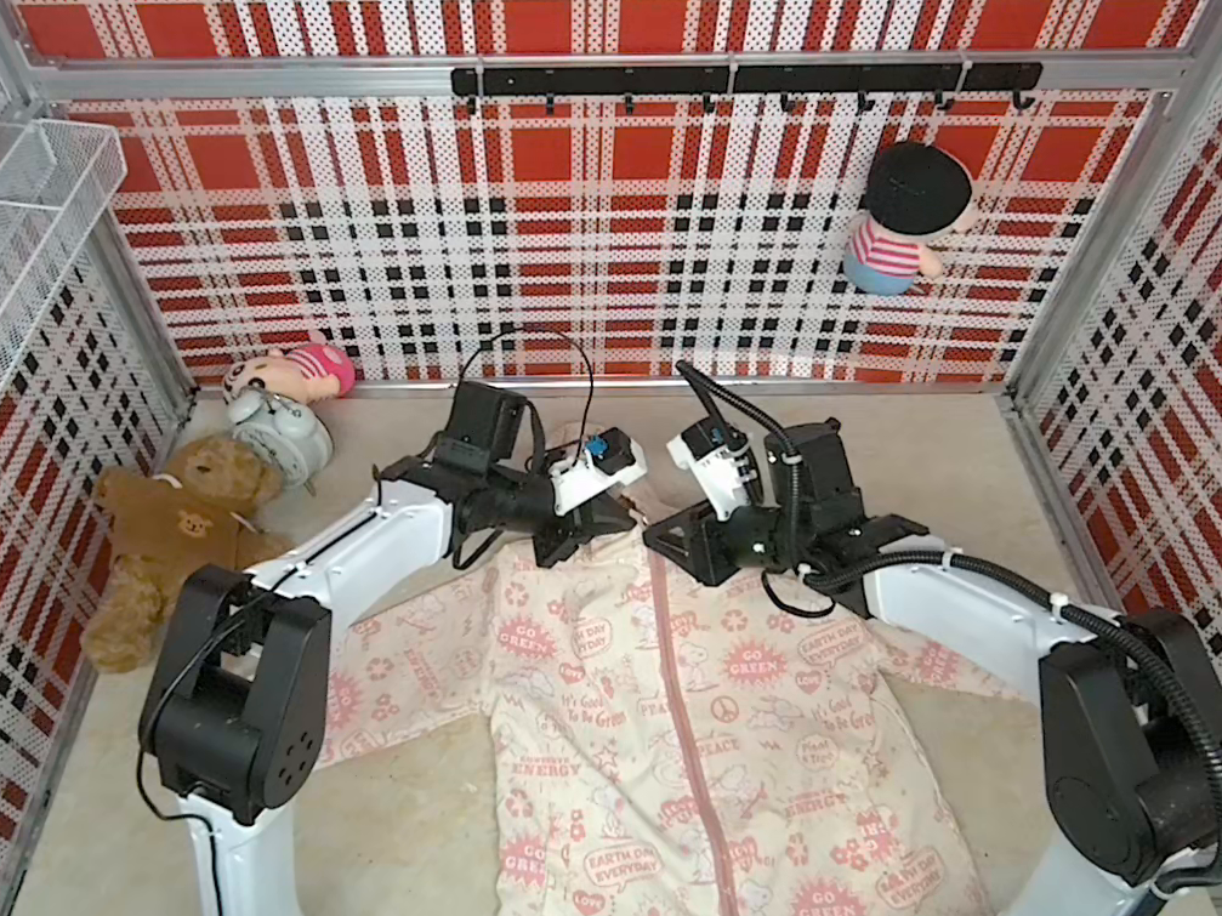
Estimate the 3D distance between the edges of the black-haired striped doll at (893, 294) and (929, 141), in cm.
16.5
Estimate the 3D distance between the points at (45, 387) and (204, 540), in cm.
23.8
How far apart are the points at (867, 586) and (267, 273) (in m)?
0.84
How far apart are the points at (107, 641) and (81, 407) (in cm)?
31.7
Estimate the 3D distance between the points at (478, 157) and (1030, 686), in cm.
78.3
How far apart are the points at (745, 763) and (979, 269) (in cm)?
70.0
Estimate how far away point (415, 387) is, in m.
1.30
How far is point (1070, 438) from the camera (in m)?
1.18
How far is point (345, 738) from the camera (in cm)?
89.5
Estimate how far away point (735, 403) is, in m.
0.71
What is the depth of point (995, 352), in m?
1.24
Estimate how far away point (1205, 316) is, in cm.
93.0
